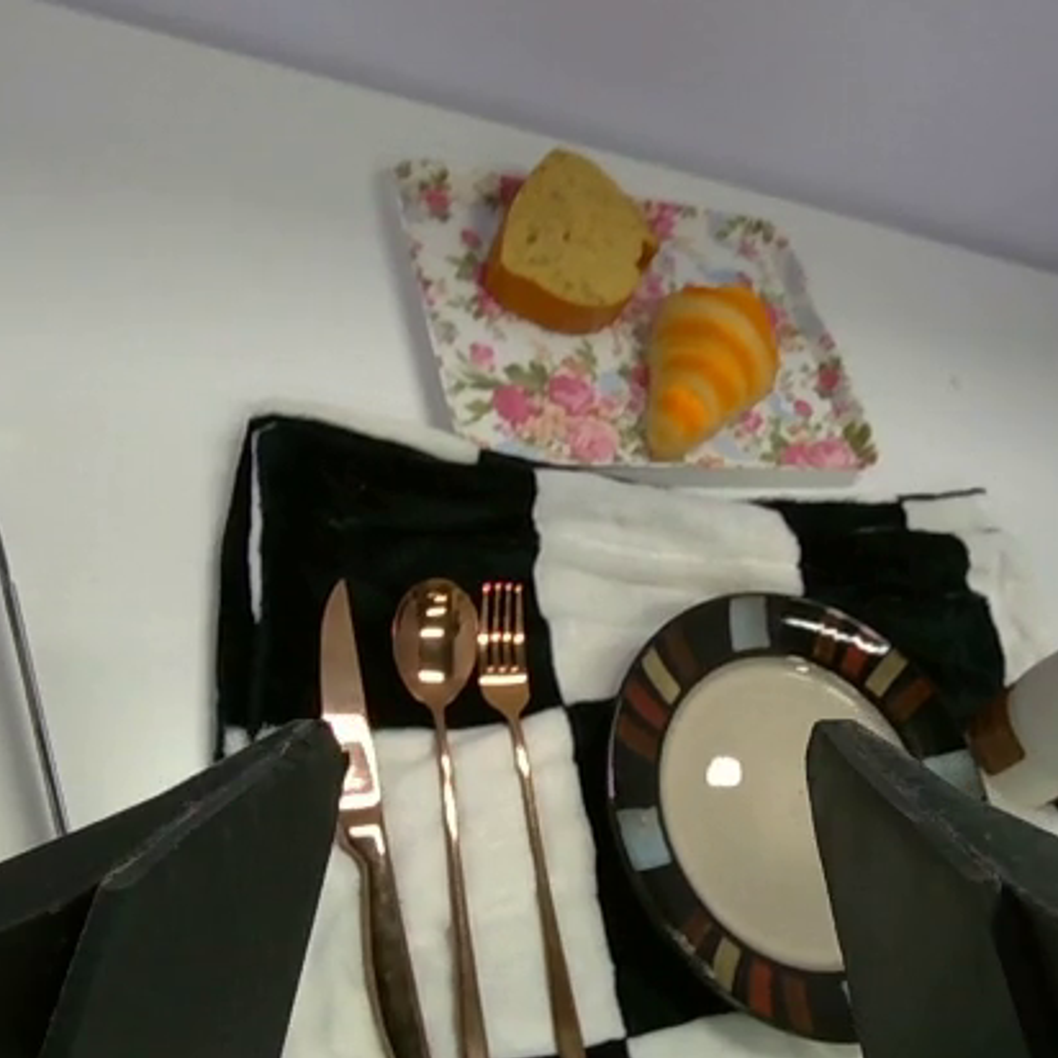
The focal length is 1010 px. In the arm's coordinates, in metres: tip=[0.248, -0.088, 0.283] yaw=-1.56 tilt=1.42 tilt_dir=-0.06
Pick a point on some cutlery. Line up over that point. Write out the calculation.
Cutlery: at (363, 835)
Where the gripper would land: (283, 1009)
Error right in the picture ≈ 0.021 m
Error up in the picture ≈ 0.067 m
Picture right, in the arm's axes = (cos(yaw), sin(yaw)) = (cos(-1.56), sin(-1.56)) = (0.011, -1.000)
Picture up, in the arm's axes = (-sin(yaw), cos(yaw)) = (1.000, 0.011)
Move = error right * picture right + error up * picture up = 0.021 * (0.011, -1.000) + 0.067 * (1.000, 0.011) = (0.067, -0.020) m
Target = tip + move = (0.248, -0.088) + (0.067, -0.020) = (0.315, -0.108) m
Length of the move = sqrt(0.067^2 + (-0.020)^2) = 0.070 m
Lined up before moving (within 0.02 m)? 0.070 >= 0.02, so no
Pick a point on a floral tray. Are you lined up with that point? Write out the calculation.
Floral tray: at (530, 391)
Where the gripper would land: (283, 1009)
Error right in the picture ≈ 0.088 m
Error up in the picture ≈ 0.337 m
Picture right, in the arm's axes = (cos(yaw), sin(yaw)) = (cos(-1.56), sin(-1.56)) = (0.011, -1.000)
Picture up, in the arm's axes = (-sin(yaw), cos(yaw)) = (1.000, 0.011)
Move = error right * picture right + error up * picture up = 0.088 * (0.011, -1.000) + 0.337 * (1.000, 0.011) = (0.338, -0.084) m
Target = tip + move = (0.248, -0.088) + (0.338, -0.084) = (0.586, -0.172) m
Length of the move = sqrt(0.338^2 + (-0.084)^2) = 0.348 m
Lined up (within 0.02 m)? 0.348 >= 0.02, so no
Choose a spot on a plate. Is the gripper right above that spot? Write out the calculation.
Plate: at (722, 699)
Where the gripper would land: (283, 1009)
Error right in the picture ≈ 0.192 m
Error up in the picture ≈ 0.159 m
Picture right, in the arm's axes = (cos(yaw), sin(yaw)) = (cos(-1.56), sin(-1.56)) = (0.011, -1.000)
Picture up, in the arm's axes = (-sin(yaw), cos(yaw)) = (1.000, 0.011)
Move = error right * picture right + error up * picture up = 0.192 * (0.011, -1.000) + 0.159 * (1.000, 0.011) = (0.161, -0.190) m
Target = tip + move = (0.248, -0.088) + (0.161, -0.190) = (0.409, -0.278) m
Length of the move = sqrt(0.161^2 + (-0.190)^2) = 0.249 m
Lined up (within 0.02 m)? 0.249 >= 0.02, so no
